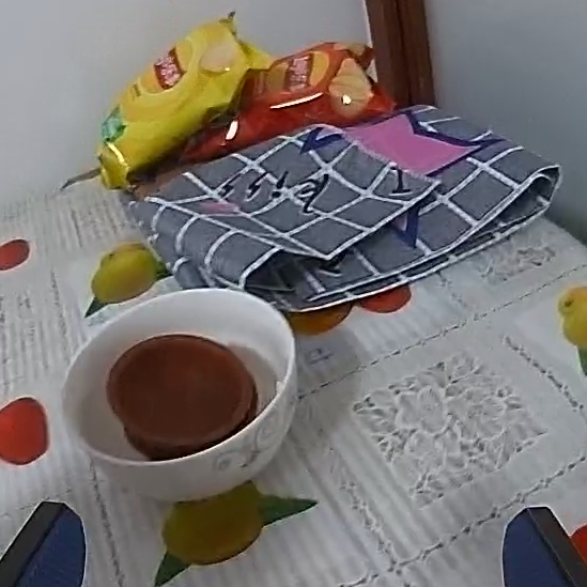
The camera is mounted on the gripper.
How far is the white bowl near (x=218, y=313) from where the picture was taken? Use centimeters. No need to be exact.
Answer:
About 36 cm.
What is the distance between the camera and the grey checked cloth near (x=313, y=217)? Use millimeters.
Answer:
I'd estimate 449 mm.
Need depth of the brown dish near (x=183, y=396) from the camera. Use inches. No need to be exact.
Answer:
I'd estimate 13 in.
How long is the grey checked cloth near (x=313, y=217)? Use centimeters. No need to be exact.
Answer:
It's 27 cm long.
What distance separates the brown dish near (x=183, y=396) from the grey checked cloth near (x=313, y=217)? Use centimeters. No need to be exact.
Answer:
Around 18 cm.
